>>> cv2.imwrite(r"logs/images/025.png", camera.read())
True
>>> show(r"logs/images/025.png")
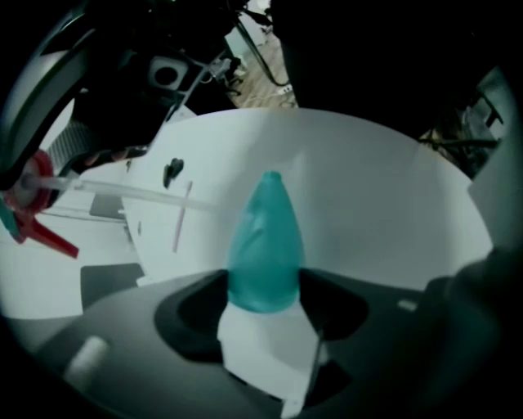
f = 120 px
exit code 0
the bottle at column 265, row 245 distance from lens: 8.3cm.
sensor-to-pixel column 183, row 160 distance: 28.4cm.
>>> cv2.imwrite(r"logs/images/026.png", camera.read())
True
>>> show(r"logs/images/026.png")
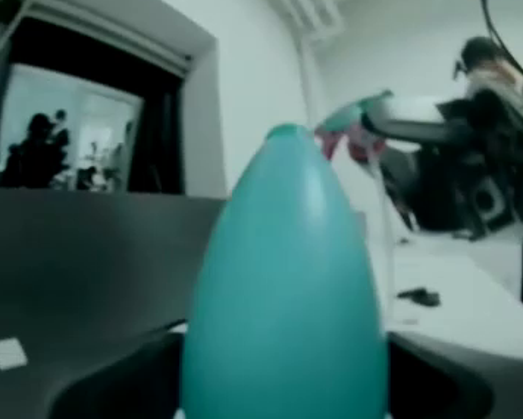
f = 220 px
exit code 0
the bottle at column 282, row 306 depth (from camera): 6.3cm.
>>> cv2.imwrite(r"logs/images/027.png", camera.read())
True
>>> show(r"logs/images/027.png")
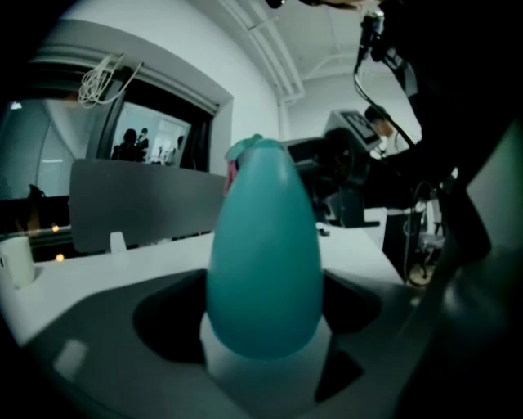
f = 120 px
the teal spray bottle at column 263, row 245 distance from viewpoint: 5.6cm.
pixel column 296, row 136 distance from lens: 176.6cm.
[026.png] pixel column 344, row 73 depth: 174.7cm.
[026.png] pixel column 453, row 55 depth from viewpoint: 116.6cm.
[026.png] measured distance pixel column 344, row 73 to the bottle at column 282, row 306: 222.4cm.
